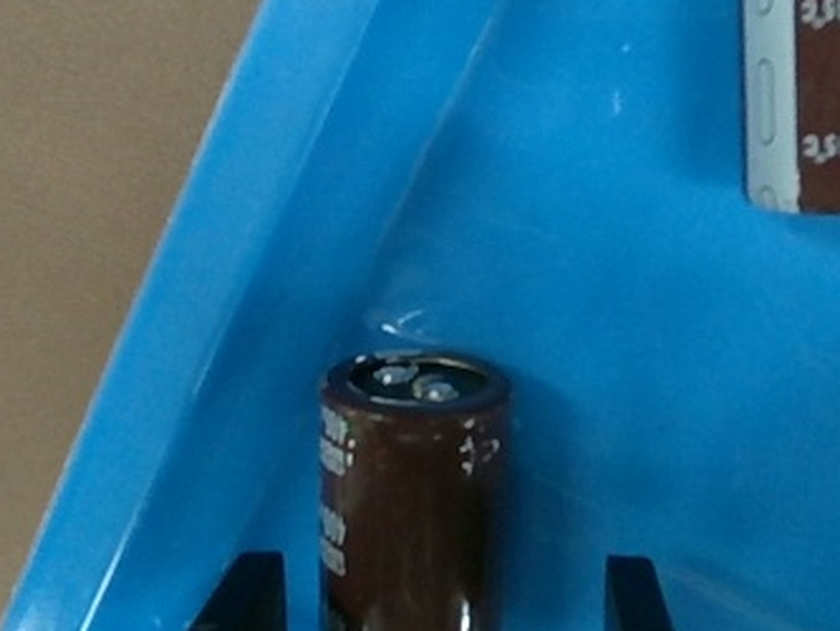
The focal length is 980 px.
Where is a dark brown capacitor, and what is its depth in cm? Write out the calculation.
Position in the image: (412, 422)
Endpoints: (321, 564), (498, 564)
Apparent size = 498 - 321 = 177 px
True size ~ 2.7 cm
Depth = focal length * true size / apparent size = 980 * 2.7 / 177 = 14.9 cm
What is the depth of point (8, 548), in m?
0.19
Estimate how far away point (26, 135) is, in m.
0.17
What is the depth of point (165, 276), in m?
0.14
